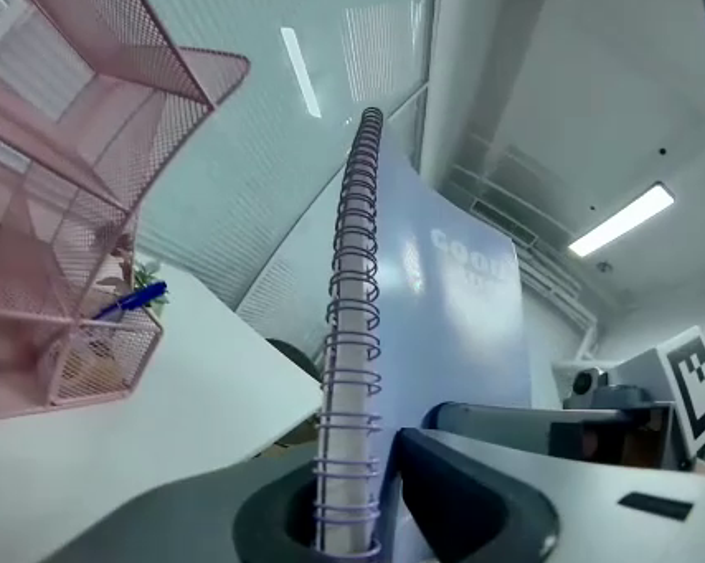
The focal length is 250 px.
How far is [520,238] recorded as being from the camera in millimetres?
2670

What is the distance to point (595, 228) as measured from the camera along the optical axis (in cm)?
163.0

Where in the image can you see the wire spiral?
[352, 372]

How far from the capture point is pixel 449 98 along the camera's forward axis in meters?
1.61

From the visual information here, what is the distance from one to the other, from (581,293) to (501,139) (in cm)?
245.1

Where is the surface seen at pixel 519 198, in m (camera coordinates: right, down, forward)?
(1.915, -1.010, 2.482)

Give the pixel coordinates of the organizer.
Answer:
[0,223]

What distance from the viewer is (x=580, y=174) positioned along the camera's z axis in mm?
1787

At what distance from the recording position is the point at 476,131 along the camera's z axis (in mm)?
2316

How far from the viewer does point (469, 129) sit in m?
2.34

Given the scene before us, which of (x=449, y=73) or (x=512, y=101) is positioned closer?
(x=449, y=73)

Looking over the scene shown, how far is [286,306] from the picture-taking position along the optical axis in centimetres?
150.0

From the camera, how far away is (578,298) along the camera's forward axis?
265.4 centimetres

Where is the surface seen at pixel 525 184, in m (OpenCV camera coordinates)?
(1.965, -1.178, 2.403)

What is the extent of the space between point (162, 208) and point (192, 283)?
0.23 m

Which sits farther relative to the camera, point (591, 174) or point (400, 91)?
point (591, 174)

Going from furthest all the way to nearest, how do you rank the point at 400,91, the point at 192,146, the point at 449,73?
the point at 449,73 → the point at 400,91 → the point at 192,146

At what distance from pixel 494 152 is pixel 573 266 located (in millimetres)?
1812

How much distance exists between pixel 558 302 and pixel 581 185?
66.64 inches
